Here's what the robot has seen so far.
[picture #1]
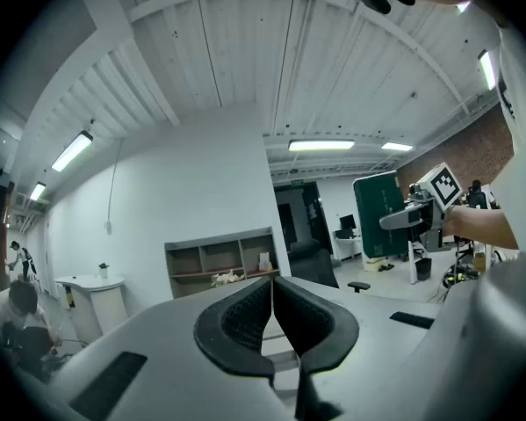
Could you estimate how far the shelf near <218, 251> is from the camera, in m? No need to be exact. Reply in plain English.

1.1 m or so.

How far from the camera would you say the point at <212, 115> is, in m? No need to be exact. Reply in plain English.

1.4 m, roughly.

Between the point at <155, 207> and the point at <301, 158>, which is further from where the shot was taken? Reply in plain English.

The point at <301, 158> is deeper.

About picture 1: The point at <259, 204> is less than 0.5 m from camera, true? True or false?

False

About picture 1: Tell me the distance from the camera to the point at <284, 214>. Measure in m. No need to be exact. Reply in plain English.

It's roughly 4.0 m from the lens.

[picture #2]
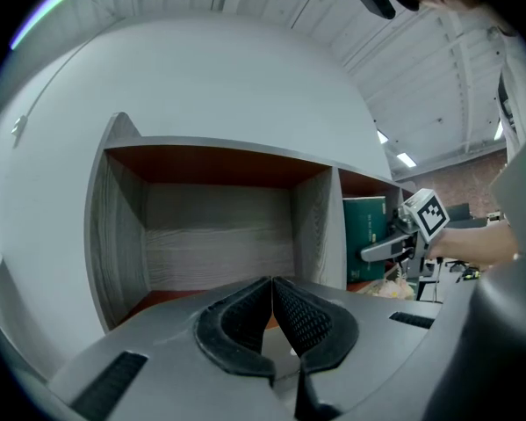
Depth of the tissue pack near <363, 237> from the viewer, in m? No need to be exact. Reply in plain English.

About 0.2 m from the camera.

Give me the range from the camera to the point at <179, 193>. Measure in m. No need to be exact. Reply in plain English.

It's 0.2 m away.

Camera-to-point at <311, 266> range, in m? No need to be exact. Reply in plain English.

Depth: 0.2 m.

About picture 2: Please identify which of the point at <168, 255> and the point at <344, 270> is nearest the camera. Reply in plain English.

It looks like the point at <344, 270> is nearer.

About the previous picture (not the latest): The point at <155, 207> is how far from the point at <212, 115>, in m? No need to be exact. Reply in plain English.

It comes to 1.3 m.

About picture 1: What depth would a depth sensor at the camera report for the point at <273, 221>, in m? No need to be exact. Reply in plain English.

Depth: 1.1 m.

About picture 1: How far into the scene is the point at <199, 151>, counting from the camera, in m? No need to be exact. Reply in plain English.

Its depth is about 1.3 m.

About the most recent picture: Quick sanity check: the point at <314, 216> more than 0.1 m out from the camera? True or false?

True

